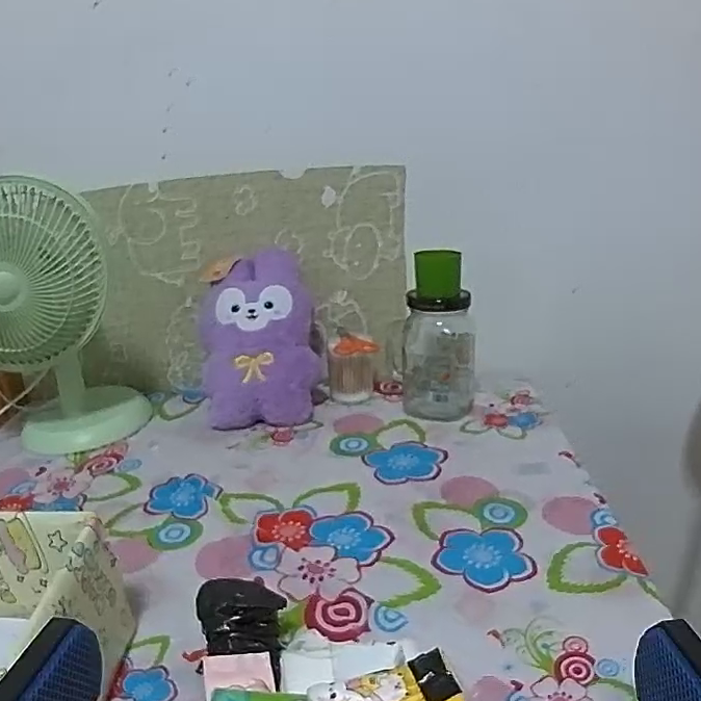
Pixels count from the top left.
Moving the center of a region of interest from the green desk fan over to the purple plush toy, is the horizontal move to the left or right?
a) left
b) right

b

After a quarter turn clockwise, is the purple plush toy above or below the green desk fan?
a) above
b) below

b

